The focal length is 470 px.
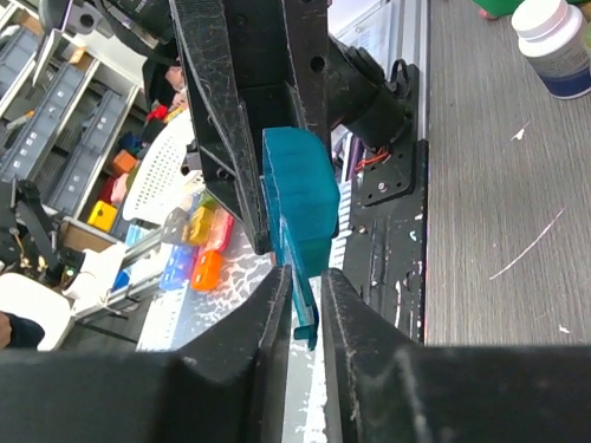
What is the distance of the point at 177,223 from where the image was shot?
783 millimetres

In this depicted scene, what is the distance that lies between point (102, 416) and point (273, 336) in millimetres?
57

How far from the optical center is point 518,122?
16.89 inches

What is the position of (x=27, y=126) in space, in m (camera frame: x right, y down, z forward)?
(-2.060, -0.729, 3.620)

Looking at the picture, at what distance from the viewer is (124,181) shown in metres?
3.798

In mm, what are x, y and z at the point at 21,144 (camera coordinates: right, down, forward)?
(-2067, -581, 3556)

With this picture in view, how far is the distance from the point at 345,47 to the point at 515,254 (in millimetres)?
269

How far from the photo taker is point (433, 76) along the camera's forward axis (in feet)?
1.828

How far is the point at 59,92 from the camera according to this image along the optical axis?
3.863m

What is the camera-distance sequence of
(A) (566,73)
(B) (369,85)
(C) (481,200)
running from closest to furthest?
1. (A) (566,73)
2. (C) (481,200)
3. (B) (369,85)

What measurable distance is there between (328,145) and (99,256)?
97.8 centimetres

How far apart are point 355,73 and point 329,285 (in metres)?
0.382

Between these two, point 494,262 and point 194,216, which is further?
point 194,216

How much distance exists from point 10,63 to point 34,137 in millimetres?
686

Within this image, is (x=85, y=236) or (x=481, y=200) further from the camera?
(x=85, y=236)

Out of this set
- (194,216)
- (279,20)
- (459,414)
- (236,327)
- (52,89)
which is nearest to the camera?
(459,414)

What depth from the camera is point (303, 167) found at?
0.160 metres

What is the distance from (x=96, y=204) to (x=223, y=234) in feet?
11.025

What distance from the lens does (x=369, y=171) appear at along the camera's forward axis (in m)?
0.549

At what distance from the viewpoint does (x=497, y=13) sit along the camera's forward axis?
15.65 inches

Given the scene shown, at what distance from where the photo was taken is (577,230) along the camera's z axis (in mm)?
340

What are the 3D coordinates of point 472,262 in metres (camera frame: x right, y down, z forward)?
(0.153, 0.036, 0.397)

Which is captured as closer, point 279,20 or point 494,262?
point 279,20
